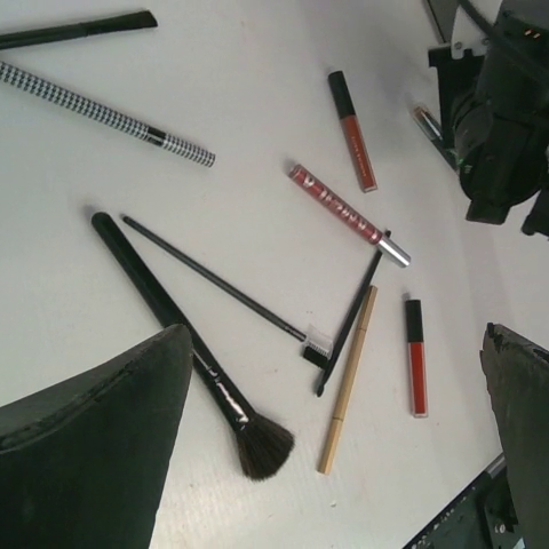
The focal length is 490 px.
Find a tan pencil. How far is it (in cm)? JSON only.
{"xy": [329, 448], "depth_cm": 36.0}
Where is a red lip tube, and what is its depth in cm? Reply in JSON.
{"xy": [336, 79], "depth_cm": 41.0}
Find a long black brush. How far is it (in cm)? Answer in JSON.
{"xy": [265, 440], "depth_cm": 31.3}
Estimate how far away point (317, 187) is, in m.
0.376
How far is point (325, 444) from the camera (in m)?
0.362
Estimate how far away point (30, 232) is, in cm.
24.7
